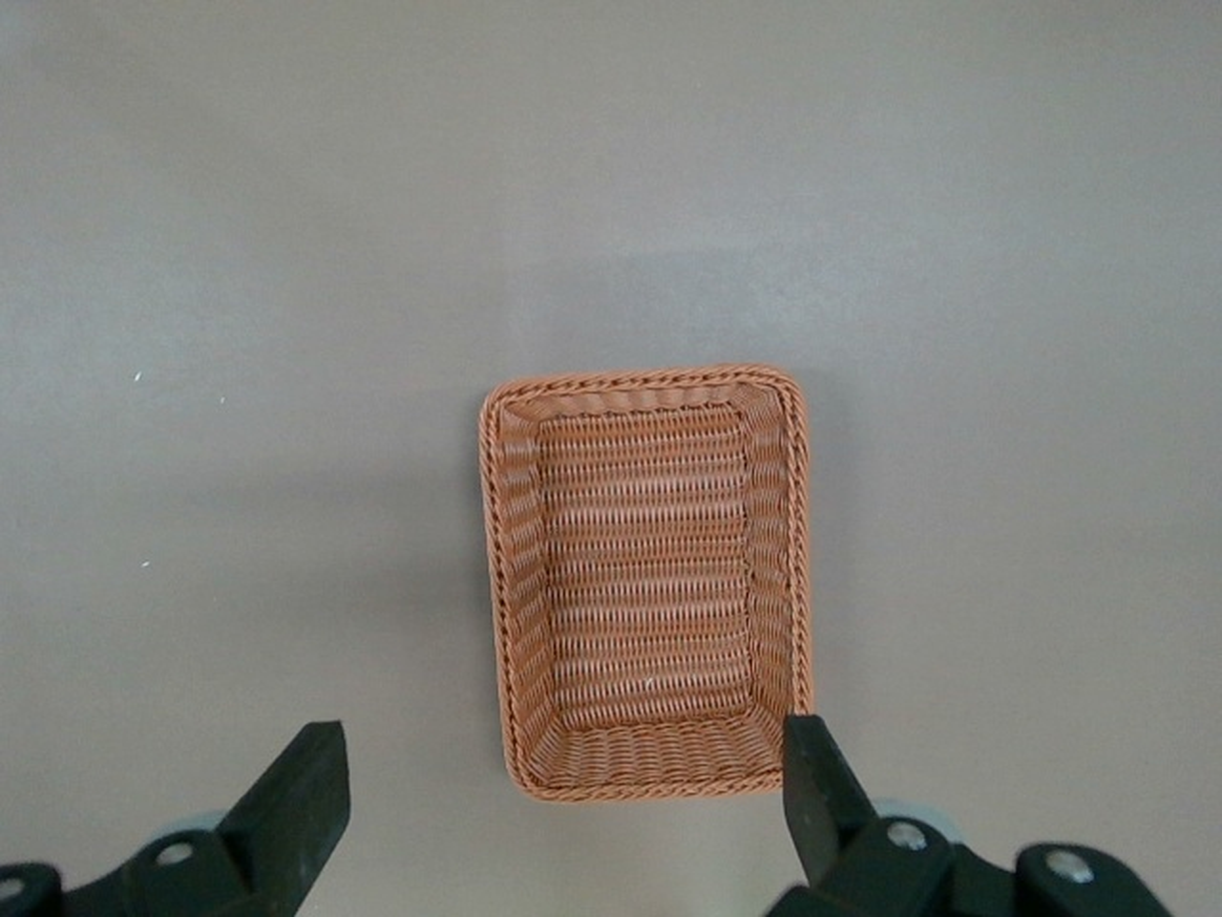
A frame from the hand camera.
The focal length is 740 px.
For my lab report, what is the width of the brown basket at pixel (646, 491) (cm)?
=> 23.9
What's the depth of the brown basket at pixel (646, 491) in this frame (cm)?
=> 60.9
